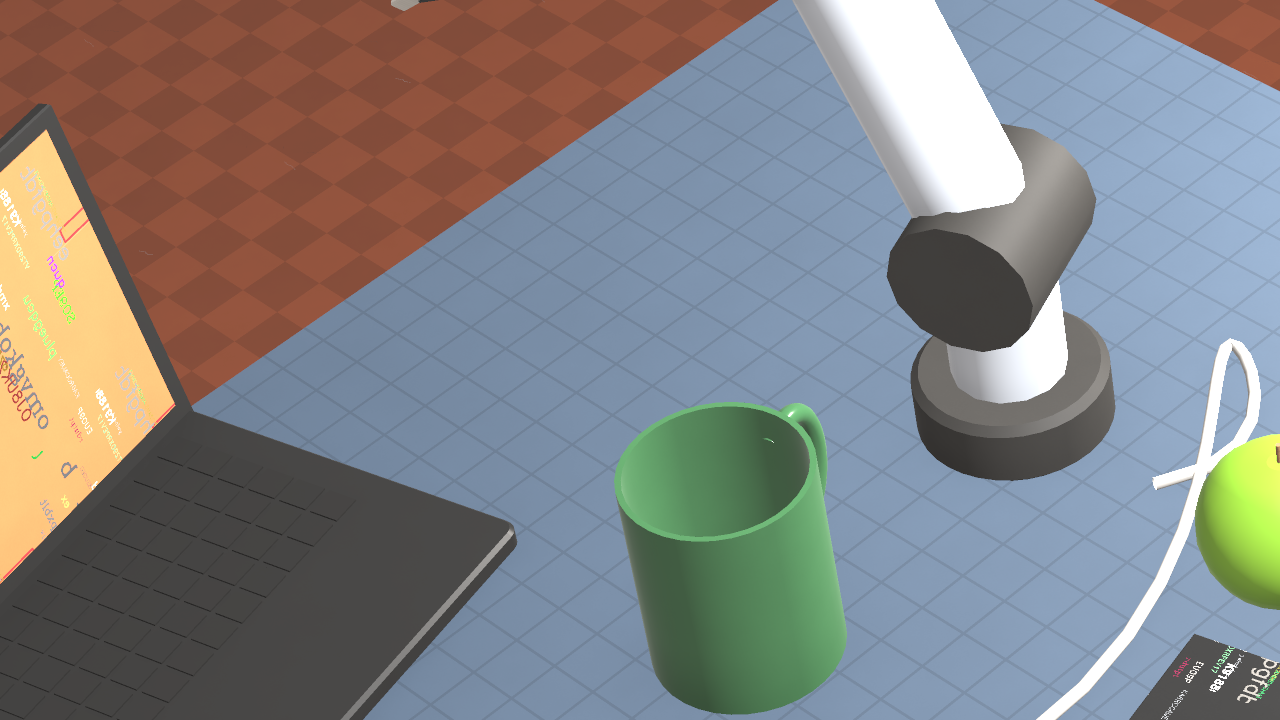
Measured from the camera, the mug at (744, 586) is two hundred six centimetres away.
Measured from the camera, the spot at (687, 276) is two hundred thirty-five centimetres away.
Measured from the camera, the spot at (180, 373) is three hundred sixty centimetres away.
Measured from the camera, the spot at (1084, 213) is two hundred sixteen centimetres away.
